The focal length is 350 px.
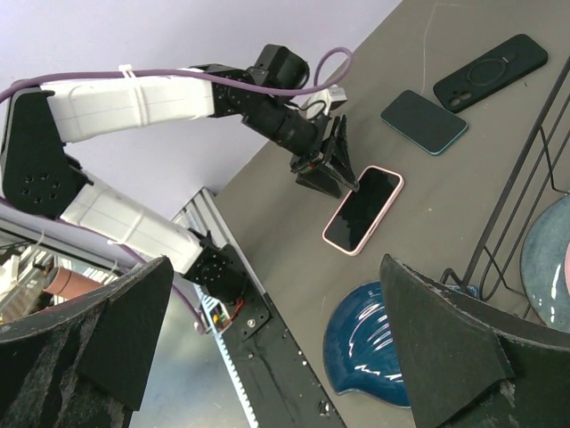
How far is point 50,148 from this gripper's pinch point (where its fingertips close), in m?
0.323

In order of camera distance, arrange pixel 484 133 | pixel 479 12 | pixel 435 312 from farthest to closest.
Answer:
1. pixel 479 12
2. pixel 484 133
3. pixel 435 312

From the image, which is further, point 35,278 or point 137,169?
point 35,278

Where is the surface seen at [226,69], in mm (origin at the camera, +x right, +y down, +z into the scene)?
(-74, -186, 440)

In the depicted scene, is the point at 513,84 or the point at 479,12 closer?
the point at 513,84

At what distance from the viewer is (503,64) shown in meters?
0.535

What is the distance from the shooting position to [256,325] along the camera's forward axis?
58.7cm

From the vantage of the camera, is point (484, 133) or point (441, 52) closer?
point (484, 133)

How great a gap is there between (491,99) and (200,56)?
52.4 centimetres

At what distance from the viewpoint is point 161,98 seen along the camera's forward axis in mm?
407

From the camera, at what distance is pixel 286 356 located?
537 mm

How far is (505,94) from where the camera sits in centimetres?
52.3

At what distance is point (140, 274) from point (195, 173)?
74.7 cm

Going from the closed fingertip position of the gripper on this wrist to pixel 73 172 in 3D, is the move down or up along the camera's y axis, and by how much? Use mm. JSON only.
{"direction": "up", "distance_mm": 69}

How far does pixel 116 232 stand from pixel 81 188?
0.251ft

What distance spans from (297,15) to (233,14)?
0.138 m

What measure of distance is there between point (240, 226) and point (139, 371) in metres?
0.618

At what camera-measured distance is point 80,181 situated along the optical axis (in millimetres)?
390

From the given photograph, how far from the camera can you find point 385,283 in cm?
14.3

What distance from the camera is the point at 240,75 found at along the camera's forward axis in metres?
0.446

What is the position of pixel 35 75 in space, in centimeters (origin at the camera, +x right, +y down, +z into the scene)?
(-41.8, -23.7, 57.8)

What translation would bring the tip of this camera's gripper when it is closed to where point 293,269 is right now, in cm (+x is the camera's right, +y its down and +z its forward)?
(1.9, 7.1, 45.5)

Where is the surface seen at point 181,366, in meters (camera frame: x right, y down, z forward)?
(-0.193, 0.279, 0.647)

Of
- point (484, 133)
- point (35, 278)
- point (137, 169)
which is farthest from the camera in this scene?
point (35, 278)

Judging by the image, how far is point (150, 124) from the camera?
0.414 metres

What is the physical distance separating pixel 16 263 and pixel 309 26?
4.079 feet

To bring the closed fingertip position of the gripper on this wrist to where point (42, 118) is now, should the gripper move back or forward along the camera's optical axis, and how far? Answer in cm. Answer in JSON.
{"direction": "forward", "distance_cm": 19.0}
